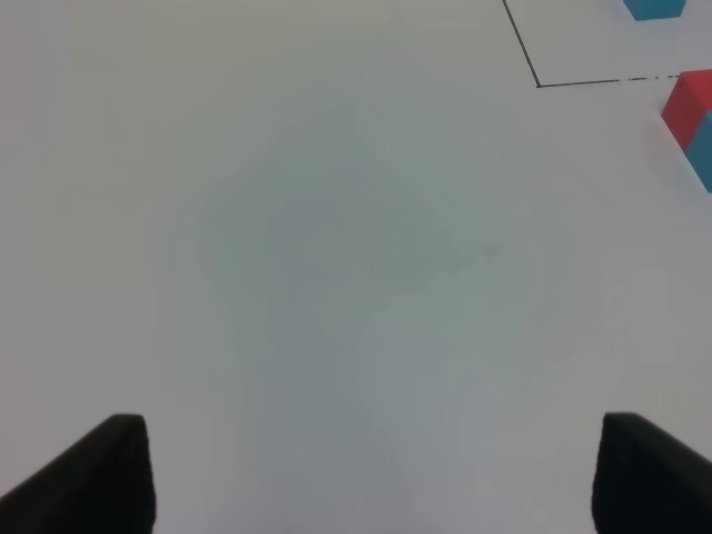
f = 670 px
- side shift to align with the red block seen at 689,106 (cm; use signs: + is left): -22.2
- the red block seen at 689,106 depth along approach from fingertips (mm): 368
